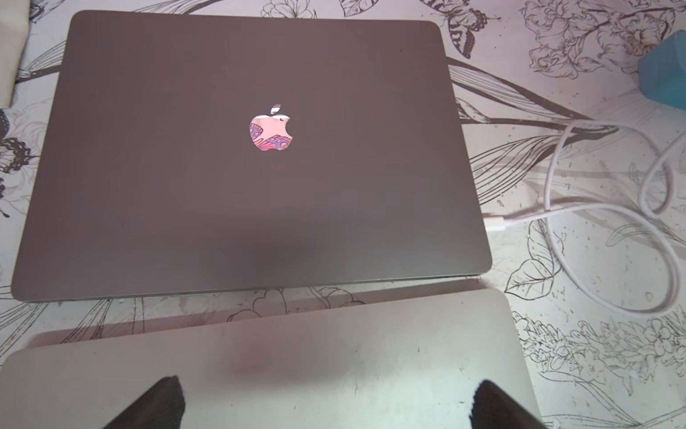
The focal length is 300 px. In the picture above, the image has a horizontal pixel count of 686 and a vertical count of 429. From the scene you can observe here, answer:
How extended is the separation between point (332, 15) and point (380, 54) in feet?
0.223

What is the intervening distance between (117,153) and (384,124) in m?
0.192

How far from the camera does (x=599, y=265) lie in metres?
0.237

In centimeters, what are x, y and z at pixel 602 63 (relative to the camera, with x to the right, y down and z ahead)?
(25.3, -13.7, 31.3)

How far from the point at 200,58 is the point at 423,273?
8.92 inches

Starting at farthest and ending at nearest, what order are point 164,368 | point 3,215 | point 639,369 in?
point 639,369 > point 3,215 > point 164,368

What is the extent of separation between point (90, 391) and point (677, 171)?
0.463 metres

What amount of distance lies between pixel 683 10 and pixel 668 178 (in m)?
0.219

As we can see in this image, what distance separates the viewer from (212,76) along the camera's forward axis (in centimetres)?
23.2

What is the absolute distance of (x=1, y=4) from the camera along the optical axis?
0.768 feet

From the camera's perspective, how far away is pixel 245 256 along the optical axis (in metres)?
0.191

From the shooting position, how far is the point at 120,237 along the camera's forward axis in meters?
0.184

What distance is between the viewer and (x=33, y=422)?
147mm

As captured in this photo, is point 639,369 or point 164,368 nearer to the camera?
point 164,368

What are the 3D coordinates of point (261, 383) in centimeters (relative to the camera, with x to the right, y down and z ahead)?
(-4.7, 9.0, 16.7)

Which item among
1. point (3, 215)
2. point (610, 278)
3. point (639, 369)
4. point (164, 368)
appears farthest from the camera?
point (610, 278)

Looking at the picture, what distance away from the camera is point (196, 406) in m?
0.159

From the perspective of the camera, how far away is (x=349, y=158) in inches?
8.85

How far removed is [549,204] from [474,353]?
0.404 feet

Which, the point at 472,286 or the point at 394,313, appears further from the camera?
the point at 472,286

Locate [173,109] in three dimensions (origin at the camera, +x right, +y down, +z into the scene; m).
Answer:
(-0.125, -0.072, 0.218)

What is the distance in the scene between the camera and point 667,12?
35.3 cm

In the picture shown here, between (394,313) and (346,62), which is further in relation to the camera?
(346,62)
